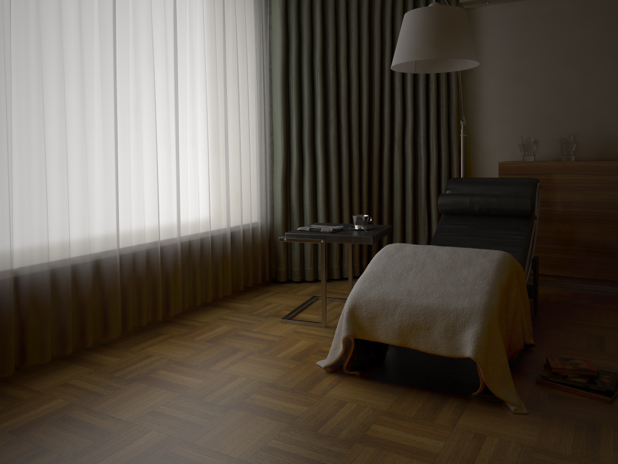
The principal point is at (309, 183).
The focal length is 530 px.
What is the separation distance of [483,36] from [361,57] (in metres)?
1.10

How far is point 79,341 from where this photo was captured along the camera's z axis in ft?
8.54

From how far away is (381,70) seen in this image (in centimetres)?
422

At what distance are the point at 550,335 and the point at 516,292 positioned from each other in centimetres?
63

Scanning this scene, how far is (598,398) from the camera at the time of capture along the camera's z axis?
2.05m

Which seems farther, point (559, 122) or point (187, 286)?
point (559, 122)

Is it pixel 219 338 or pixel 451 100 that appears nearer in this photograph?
pixel 219 338

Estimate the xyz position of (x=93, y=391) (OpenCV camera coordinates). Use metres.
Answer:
(-0.89, 0.85, 2.19)

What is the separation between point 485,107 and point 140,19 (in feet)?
9.30

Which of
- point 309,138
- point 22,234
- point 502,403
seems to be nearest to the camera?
point 502,403

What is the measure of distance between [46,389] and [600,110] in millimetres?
3992

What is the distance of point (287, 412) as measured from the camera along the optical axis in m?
1.99

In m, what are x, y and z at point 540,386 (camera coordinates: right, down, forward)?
(0.95, 0.83, 2.18)

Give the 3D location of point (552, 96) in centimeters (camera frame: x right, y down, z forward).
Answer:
(190, -68, 416)

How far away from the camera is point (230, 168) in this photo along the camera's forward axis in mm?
3624

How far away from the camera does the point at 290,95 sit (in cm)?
396

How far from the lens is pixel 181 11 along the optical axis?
3.16 m

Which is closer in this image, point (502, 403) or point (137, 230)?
point (502, 403)

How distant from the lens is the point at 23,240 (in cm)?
234

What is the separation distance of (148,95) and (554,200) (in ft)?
9.28

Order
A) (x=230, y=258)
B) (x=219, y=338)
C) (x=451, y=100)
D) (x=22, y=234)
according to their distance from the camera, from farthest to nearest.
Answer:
(x=451, y=100) > (x=230, y=258) > (x=219, y=338) > (x=22, y=234)

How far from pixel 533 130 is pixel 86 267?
3.41 metres

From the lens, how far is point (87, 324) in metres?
2.59
